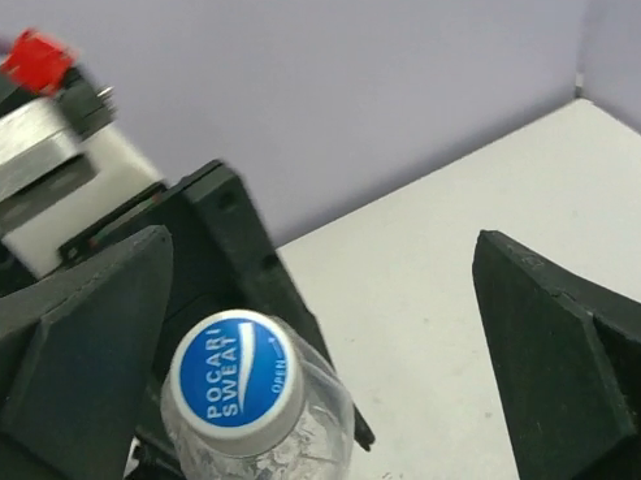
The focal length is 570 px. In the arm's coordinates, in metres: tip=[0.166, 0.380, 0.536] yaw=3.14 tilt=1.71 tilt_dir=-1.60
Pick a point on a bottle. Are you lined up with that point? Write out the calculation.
Bottle: pixel (258, 415)
Going straight down, the gripper lands: below the image
Offset right in the image ≈ -0.016 m
Offset up in the image ≈ -0.042 m (measured in the arm's xy plane; from this camera angle, the point appears above the landing spot)
Image right, in the arm's axes = (cos(yaw), sin(yaw)) = (cos(3.14), sin(3.14)) = (-1.000, 0.002)
Image up, in the arm's axes = (-sin(yaw), cos(yaw)) = (-0.002, -1.000)
Move = offset right · image right + offset up · image up = -0.016 · (-1.000, 0.002) + (-0.042) · (-0.002, -1.000) = (0.016, 0.042) m
Target = tip + move = (0.166, 0.380) + (0.016, 0.042) = (0.182, 0.422) m
Length of the move = √(0.016² + 0.042²) = 0.045 m
Lined up (within 0.02 m)? 0.045 ≥ 0.02, so no
